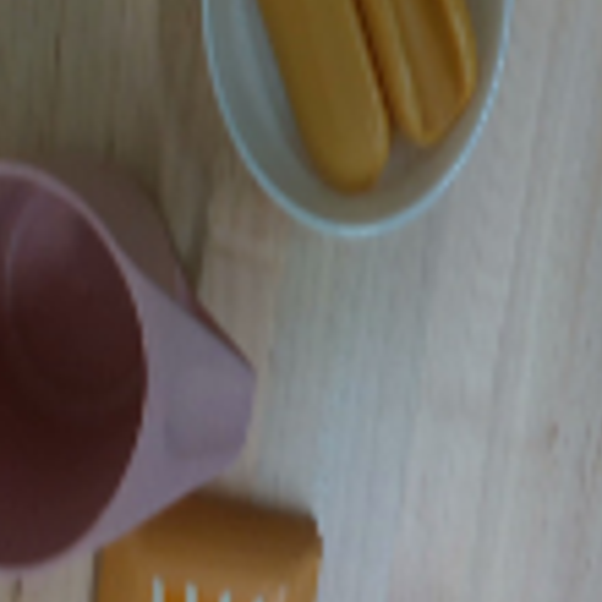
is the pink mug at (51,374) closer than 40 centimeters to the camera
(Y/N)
Y.
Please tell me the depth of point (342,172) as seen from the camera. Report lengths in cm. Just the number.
25.5
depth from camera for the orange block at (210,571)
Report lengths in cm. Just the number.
25.9
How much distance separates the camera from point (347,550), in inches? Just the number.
10.7
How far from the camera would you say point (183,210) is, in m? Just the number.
0.272
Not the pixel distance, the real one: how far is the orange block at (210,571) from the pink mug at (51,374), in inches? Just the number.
3.4
